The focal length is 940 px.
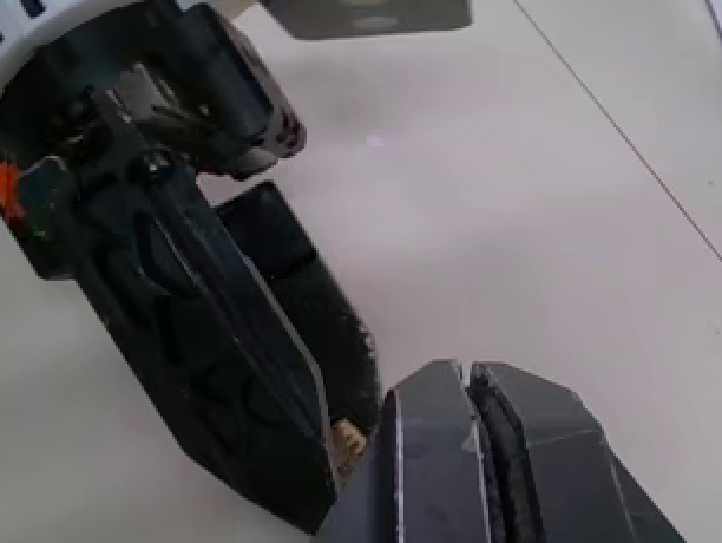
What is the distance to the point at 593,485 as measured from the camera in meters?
0.069

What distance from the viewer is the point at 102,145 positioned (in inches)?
6.50

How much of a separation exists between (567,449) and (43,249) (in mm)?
134

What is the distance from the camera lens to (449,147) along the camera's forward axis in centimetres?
30.0

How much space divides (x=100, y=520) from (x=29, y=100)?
8.6cm

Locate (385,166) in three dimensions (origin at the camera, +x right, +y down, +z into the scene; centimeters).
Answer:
(0.7, -3.1, 28.4)

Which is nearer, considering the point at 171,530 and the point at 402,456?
the point at 402,456

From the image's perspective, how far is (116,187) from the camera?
0.537 feet

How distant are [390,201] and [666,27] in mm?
185

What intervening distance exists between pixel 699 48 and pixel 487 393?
34.9 cm

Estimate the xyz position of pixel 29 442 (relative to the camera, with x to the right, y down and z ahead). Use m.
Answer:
(-0.072, 0.037, 0.196)

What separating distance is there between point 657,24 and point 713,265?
0.130m

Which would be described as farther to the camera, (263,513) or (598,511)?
(263,513)

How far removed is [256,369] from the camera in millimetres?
159

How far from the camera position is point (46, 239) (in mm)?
174

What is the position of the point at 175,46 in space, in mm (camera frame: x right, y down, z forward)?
(-35, -42, 177)

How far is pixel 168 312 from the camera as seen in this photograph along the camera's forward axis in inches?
6.43

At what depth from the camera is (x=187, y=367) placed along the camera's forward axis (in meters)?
0.164

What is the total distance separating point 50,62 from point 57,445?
0.265 ft

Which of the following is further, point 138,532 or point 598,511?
point 138,532

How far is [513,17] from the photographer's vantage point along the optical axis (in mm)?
364
